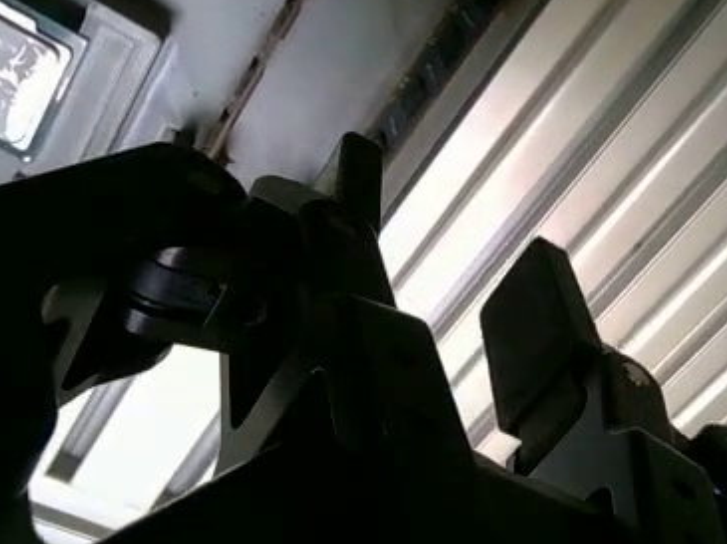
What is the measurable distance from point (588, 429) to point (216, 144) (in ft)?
0.44

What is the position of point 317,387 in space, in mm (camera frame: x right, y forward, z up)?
(-5, 89, -13)

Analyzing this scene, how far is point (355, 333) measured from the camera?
9.0 cm

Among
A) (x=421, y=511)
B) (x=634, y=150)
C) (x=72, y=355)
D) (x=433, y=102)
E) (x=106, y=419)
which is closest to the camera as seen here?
(x=421, y=511)

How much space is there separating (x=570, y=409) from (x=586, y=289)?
141mm

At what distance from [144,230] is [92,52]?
0.11 meters

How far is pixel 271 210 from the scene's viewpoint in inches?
4.60

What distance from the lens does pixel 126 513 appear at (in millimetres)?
297

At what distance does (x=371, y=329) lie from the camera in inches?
3.58

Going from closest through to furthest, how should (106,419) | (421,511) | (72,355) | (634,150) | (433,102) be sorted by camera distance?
(421,511) → (72,355) → (433,102) → (634,150) → (106,419)

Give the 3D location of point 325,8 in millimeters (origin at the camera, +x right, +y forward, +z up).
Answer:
(-9, 191, 64)

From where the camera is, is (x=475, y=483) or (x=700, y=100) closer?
(x=475, y=483)

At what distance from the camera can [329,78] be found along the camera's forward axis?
201 millimetres

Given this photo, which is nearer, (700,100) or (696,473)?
(696,473)

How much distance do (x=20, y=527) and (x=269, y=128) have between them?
0.495ft

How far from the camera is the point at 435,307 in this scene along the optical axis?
24.9cm

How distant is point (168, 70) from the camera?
0.647 ft

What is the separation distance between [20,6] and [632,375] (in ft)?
0.51

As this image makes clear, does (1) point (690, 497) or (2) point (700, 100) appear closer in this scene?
(1) point (690, 497)

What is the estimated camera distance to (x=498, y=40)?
0.657 ft

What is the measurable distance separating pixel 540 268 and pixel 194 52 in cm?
10.7

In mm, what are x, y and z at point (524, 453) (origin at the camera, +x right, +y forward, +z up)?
(25, 122, -28)

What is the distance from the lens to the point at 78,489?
289 millimetres
